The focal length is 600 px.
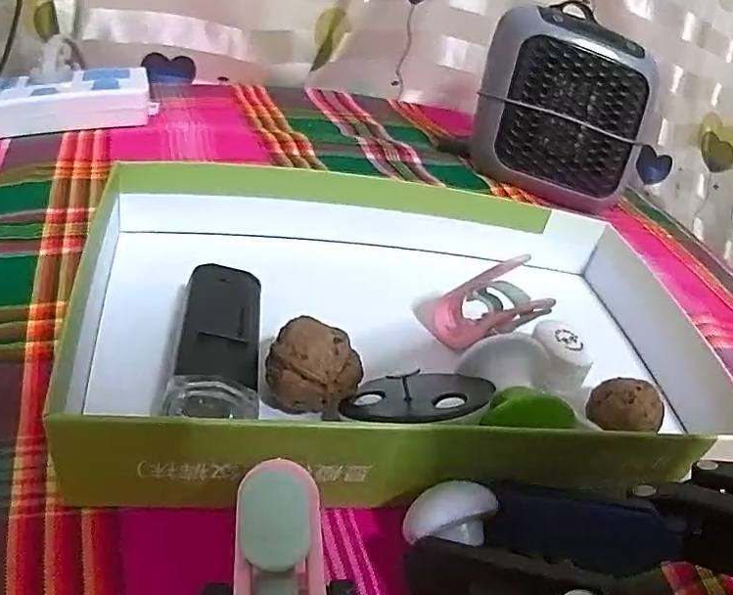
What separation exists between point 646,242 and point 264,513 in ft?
1.291

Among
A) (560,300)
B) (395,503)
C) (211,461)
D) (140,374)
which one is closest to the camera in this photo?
(211,461)

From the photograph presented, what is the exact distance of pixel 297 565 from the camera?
0.346 feet

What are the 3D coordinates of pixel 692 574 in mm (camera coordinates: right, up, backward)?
(116, -85, -169)

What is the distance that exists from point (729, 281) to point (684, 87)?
258mm

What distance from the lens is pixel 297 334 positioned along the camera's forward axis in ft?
0.580

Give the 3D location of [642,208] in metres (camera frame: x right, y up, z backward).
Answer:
(0.244, 0.089, -0.494)

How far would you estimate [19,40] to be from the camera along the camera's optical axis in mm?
392

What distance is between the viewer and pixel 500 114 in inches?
15.26

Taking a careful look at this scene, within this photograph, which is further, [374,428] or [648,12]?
[648,12]

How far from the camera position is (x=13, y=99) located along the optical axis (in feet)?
1.105

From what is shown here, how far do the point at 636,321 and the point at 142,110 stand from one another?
322mm

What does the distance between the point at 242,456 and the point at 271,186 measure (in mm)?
146

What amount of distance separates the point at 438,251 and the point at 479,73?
338 millimetres

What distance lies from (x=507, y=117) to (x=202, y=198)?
0.752 ft

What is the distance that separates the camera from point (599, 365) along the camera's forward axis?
0.833ft

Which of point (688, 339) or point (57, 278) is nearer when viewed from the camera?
point (57, 278)

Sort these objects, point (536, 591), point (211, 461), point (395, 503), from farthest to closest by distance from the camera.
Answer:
point (395, 503), point (211, 461), point (536, 591)

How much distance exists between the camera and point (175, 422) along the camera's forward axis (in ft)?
0.417

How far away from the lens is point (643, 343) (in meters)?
0.268

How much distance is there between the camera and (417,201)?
275 mm

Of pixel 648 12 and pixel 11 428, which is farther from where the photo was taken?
pixel 648 12

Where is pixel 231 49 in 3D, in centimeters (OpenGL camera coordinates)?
(-10.5, 21.7, -47.7)
